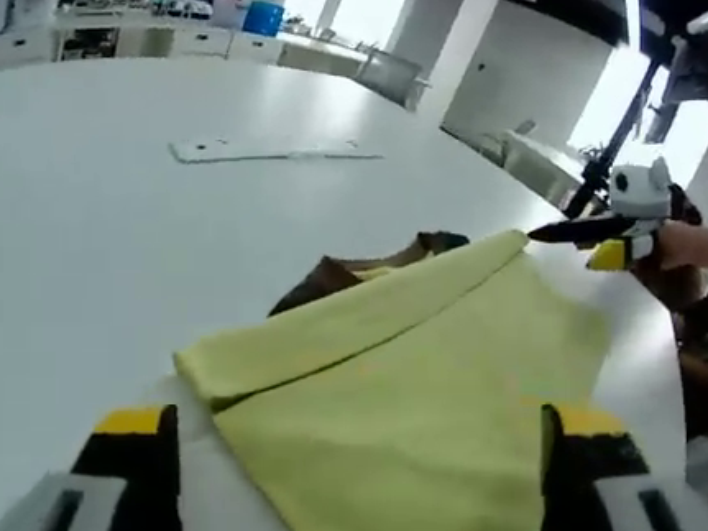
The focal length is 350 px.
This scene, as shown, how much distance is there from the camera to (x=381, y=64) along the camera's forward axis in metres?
2.627

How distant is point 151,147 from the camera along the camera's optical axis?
294mm

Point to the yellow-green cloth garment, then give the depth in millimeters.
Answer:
[419, 413], 170 millimeters

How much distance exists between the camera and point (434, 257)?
285mm

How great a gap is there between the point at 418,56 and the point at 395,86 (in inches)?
63.22

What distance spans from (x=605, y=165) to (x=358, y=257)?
893mm

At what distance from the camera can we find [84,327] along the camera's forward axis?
0.138 m

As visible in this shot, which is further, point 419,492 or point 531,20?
point 531,20

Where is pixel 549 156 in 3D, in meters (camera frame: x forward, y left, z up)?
(2.088, -1.384, 0.770)

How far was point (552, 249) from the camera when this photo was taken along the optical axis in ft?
1.531

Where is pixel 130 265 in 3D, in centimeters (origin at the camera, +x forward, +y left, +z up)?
(18.2, 13.8, 0.0)

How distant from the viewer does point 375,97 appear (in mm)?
890

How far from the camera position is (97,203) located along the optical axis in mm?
209

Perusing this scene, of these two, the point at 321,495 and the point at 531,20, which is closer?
the point at 321,495

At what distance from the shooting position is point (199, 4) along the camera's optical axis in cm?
423.0

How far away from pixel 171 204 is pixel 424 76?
4.288 meters

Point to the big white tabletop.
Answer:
(17,239)

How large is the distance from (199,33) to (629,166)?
2.258m

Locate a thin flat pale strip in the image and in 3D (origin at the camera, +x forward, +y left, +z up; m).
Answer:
[271,150], at (0.369, 0.093, 0.130)

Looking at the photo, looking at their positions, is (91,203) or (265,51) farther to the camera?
(265,51)
